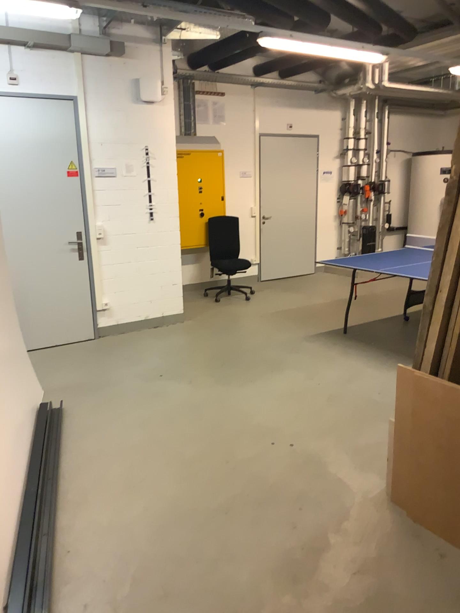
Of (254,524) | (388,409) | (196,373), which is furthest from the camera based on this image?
(196,373)

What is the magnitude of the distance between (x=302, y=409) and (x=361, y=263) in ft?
6.38

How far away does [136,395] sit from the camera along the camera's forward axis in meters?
3.80

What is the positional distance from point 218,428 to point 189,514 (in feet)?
2.85

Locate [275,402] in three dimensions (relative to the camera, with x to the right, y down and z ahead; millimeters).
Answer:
(331, 729, 3613)

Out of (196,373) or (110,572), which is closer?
(110,572)

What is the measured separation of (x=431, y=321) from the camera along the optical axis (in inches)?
88.5

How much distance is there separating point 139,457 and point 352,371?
1983 millimetres

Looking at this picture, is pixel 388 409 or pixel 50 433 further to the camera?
pixel 388 409

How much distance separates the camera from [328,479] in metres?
2.67

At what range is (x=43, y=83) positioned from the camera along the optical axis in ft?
14.9

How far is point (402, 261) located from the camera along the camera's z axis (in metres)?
4.85

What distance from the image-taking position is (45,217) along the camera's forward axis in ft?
15.5

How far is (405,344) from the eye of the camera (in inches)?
186

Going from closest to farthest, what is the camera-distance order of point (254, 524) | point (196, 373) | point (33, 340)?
point (254, 524)
point (196, 373)
point (33, 340)

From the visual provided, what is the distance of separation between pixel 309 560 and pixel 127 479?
3.53 ft

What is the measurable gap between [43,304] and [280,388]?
8.13 feet

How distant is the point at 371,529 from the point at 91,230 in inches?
147

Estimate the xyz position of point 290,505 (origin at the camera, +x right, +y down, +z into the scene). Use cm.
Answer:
(29, 100, 246)

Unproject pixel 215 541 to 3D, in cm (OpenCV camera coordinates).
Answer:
(-6, 106, 223)

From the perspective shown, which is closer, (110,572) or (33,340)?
(110,572)

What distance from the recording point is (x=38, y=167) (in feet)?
15.2

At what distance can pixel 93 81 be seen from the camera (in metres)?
4.84
